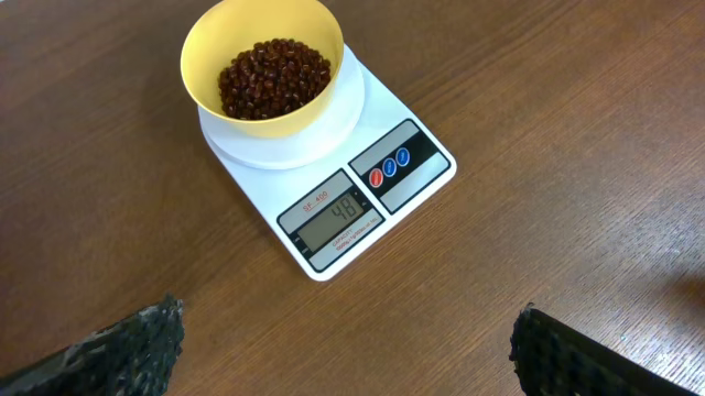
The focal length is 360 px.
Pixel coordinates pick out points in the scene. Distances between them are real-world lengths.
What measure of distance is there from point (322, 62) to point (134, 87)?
0.669 feet

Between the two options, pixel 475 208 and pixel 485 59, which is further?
pixel 485 59

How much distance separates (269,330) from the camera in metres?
0.276

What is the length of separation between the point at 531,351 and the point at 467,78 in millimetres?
303

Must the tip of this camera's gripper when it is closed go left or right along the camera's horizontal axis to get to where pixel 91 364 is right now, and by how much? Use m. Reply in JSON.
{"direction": "left", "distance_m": 0.046}

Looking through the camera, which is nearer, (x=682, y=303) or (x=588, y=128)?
(x=682, y=303)

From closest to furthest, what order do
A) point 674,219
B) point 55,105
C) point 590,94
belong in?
point 674,219
point 590,94
point 55,105

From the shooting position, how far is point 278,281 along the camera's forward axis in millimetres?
288

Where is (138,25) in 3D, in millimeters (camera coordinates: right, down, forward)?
(-234, -188, 385)

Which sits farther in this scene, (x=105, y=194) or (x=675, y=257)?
(x=105, y=194)

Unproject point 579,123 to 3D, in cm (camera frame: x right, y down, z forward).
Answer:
(20.6, -6.8, 32.3)

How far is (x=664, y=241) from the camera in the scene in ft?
0.937

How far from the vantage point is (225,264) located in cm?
29.4

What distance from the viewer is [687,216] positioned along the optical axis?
29.1cm

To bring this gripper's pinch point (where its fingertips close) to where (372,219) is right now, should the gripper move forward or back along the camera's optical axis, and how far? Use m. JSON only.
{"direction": "forward", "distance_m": 0.189}

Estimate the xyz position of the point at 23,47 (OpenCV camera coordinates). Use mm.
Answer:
(-355, -163, 382)

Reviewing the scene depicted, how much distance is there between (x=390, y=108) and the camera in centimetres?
30.9

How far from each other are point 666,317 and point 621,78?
216 millimetres

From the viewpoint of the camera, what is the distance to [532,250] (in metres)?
0.288

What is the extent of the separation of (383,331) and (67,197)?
0.305 metres

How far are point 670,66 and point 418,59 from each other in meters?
0.239

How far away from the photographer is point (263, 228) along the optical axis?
30.3 cm

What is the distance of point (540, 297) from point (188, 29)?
1.395ft

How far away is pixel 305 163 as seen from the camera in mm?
288

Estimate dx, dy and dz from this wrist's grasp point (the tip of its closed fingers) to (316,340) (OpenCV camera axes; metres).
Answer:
(-0.027, 0.074, 0.177)

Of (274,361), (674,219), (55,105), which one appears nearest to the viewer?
(274,361)

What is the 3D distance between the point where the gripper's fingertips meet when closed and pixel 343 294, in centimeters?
19.2
